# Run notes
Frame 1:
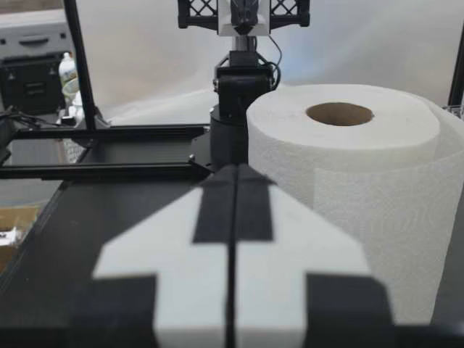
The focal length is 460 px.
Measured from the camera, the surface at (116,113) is 43.1 in away.
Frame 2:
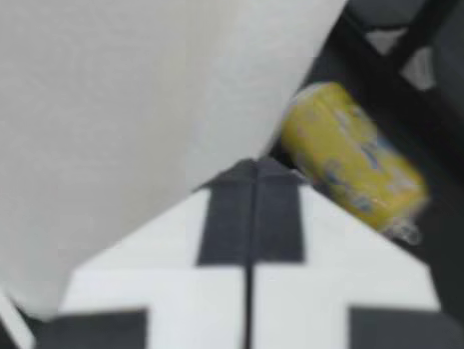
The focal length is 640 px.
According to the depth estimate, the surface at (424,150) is 23.6 in from the camera.
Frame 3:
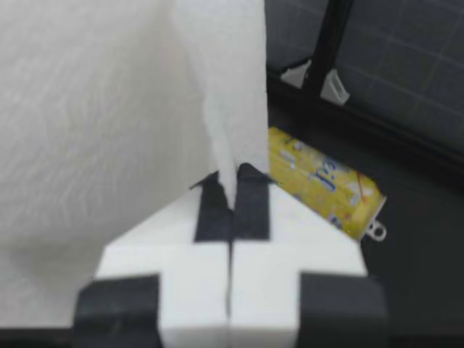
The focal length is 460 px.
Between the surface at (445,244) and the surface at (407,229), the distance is 1.4 in.
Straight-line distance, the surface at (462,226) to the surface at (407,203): 2.2 in.
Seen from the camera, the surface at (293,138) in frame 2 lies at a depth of 19.7 in.
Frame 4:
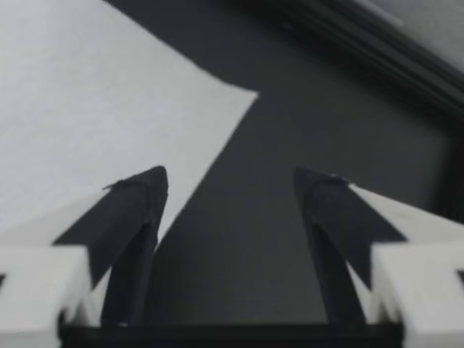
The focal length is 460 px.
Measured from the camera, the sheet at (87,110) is 9.5 in away.
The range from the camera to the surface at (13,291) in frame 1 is 22.1 in.
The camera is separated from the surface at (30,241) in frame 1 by 25.8 in.
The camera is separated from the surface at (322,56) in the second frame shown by 24.9 in.
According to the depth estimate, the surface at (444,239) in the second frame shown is 21.0 in from the camera.
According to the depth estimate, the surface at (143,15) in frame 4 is 10.5 in from the camera.
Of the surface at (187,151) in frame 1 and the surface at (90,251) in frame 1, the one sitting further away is the surface at (187,151) in frame 1.
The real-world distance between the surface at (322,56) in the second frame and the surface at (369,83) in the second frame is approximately 2.1 in.
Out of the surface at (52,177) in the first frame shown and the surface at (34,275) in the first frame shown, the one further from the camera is the surface at (52,177) in the first frame shown.
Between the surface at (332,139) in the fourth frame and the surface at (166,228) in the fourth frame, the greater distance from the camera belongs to the surface at (332,139) in the fourth frame.
